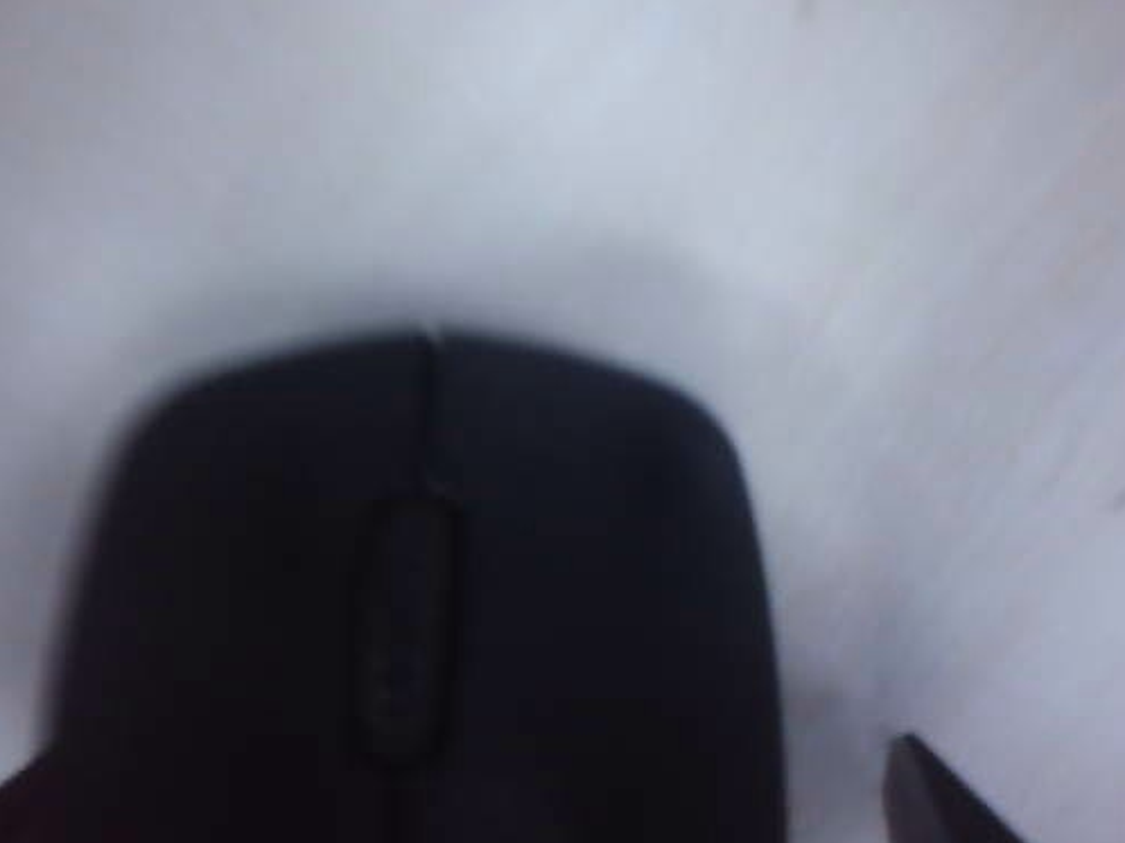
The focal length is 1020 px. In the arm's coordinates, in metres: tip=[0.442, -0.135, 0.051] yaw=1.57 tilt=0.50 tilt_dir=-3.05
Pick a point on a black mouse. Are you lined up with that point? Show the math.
Black mouse: at (437, 609)
Going straight down, the gripper lands at: (490, 750)
Offset right in the picture: about -0.005 m
Offset up in the picture: about 0.014 m
Picture right, in the arm's axes = (cos(yaw), sin(yaw)) = (cos(1.57), sin(1.57)) = (0.001, 1.000)
Picture up, in the arm's axes = (-sin(yaw), cos(yaw)) = (-1.000, 0.001)
Move = offset right * picture right + offset up * picture up = -0.005 * (0.001, 1.000) + 0.014 * (-1.000, 0.001) = (-0.014, -0.005) m
New position = tip + move = (0.442, -0.135) + (-0.014, -0.005) = (0.428, -0.140) m
Length of the move = sqrt((-0.014)^2 + (-0.005)^2) = 0.015 m
Lined up (within 0.02 m)? 0.015 < 0.02, so yes
